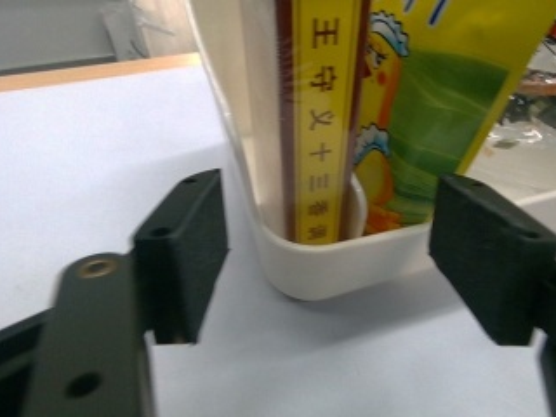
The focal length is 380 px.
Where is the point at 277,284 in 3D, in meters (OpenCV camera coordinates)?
(0.000, 0.031, 0.156)

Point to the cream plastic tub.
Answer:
(344, 256)

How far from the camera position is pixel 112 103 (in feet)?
0.902

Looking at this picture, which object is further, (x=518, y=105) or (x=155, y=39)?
(x=155, y=39)

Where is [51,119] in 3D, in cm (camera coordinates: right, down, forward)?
(-15.1, -6.0, 26.2)

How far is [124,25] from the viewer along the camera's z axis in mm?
1342

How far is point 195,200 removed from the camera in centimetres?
8.9

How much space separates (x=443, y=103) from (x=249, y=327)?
0.379 feet

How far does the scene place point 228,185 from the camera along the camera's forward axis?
0.715 feet

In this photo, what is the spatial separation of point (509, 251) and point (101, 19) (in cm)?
157.6

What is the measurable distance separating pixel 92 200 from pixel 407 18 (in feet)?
0.600

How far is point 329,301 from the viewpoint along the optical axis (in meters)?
0.168

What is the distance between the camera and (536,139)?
0.628 ft

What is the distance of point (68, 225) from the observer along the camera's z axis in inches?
7.86

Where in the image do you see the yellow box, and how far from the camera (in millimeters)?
(324, 112), 102 millimeters

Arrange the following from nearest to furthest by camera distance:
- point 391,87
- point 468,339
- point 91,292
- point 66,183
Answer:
point 91,292, point 391,87, point 468,339, point 66,183

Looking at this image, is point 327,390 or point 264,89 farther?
point 327,390

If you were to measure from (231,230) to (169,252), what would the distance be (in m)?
0.121

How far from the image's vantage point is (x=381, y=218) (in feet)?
0.436
